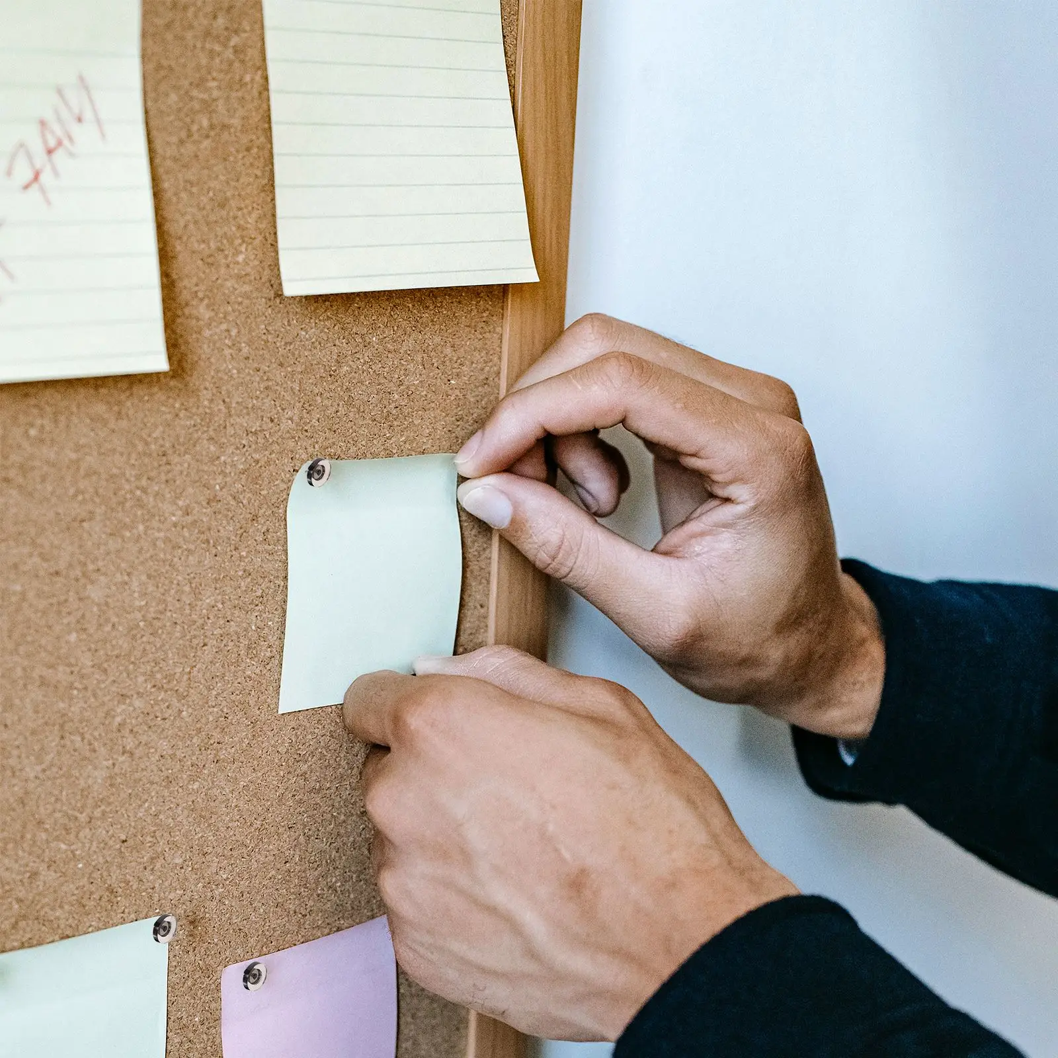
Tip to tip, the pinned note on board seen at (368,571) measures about 7.8 cm.
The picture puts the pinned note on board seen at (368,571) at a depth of 42.3 cm.
